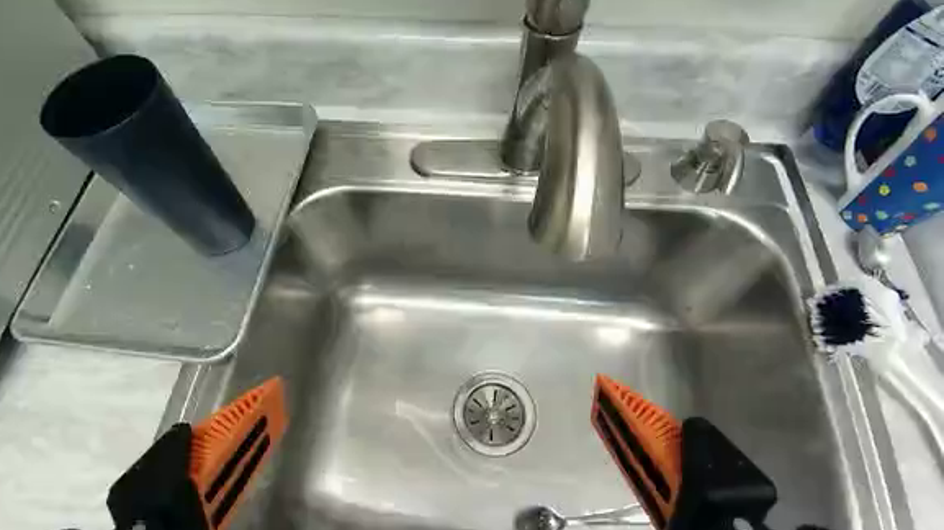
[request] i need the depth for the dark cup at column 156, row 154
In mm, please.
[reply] 293 mm.
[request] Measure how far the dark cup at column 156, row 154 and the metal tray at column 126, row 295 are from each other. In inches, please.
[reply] 7.3 in.
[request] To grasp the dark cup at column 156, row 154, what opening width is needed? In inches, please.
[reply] 3.2 in.
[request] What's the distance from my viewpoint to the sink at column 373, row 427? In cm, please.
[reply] 54.1 cm.
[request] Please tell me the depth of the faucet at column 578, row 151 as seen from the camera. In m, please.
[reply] 0.203 m.
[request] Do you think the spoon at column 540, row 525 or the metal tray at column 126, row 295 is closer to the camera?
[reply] The metal tray.
